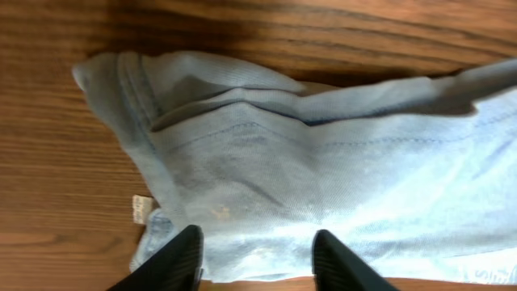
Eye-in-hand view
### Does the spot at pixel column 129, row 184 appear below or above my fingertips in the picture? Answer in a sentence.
In the picture, the spot at pixel column 129, row 184 is above the fingertips.

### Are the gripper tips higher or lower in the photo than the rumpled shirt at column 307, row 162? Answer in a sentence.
In the photo, the gripper tips appear lower than the rumpled shirt at column 307, row 162.

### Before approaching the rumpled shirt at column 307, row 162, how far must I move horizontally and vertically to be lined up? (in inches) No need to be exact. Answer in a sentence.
The end effector points straight at the rumpled shirt at column 307, row 162 after shifting 1in to the right and 0in up.

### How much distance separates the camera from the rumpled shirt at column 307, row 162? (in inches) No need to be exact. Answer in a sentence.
Seen from the camera, the rumpled shirt at column 307, row 162 lies at a depth of 5in.

